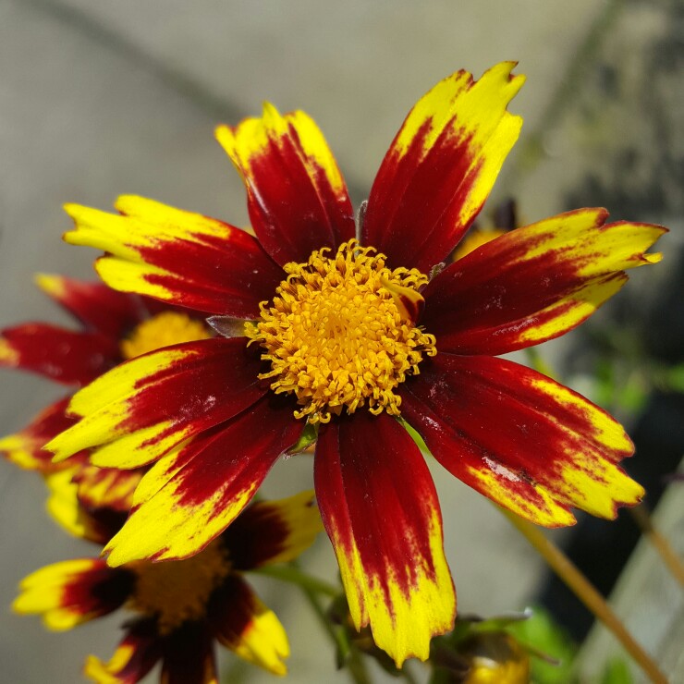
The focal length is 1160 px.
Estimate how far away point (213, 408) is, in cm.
8.6
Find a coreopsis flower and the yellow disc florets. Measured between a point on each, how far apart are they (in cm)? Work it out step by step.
Coreopsis flower: pixel (359, 354), depth ≈ 8.5 cm
Yellow disc florets: pixel (341, 333), depth ≈ 8.6 cm
Difference across the image ≈ 0.2 cm
Depth difference = 8.6 - 8.5 = 0.1 cm
Distance = sqrt(difference across the image^2 + depth difference^2) = sqrt(0.2^2 + 0.1^2) = 0.2 cm
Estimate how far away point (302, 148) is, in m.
0.09
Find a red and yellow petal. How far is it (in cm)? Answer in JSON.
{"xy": [384, 532], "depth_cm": 8.2}
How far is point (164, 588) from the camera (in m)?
0.10
